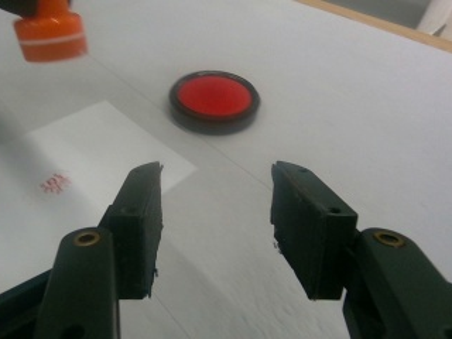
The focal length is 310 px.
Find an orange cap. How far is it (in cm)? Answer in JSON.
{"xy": [50, 33], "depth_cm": 11.4}
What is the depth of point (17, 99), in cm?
24.1
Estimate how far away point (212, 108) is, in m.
0.220
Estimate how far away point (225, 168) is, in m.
0.197
